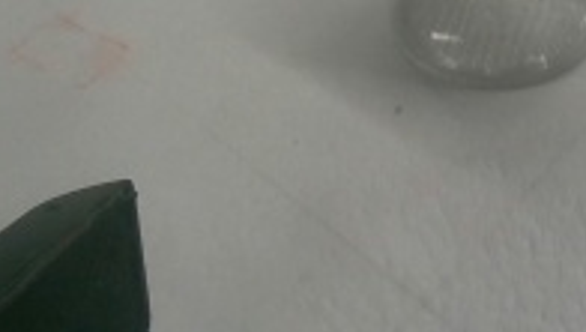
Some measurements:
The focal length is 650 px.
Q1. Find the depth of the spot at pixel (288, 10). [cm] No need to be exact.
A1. About 25 centimetres.

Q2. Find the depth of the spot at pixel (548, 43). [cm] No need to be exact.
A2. About 20 centimetres.

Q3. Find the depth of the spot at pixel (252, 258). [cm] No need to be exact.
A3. About 19 centimetres.

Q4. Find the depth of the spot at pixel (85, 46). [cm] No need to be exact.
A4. About 26 centimetres.

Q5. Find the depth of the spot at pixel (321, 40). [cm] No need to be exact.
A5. About 24 centimetres.

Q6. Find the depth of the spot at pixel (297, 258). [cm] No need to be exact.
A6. About 18 centimetres.

